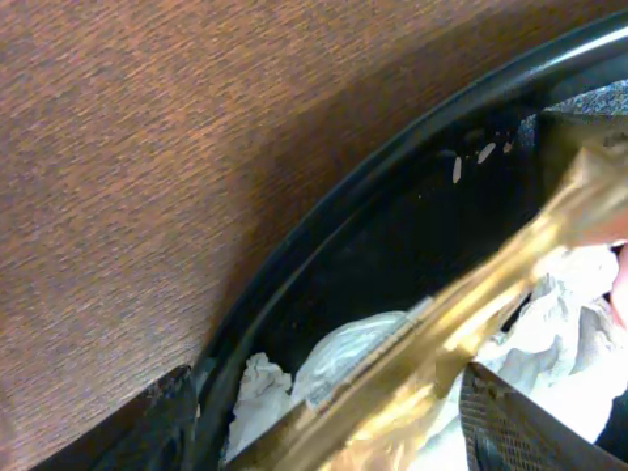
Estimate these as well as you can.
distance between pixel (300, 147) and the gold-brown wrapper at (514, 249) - 6.4 centimeters
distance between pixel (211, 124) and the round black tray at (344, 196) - 4.3 centimeters
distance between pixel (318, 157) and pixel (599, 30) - 7.4 centimeters
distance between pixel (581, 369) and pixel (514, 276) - 4.6 centimeters
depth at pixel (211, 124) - 12.0 centimeters
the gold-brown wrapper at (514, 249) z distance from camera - 8.5 centimeters
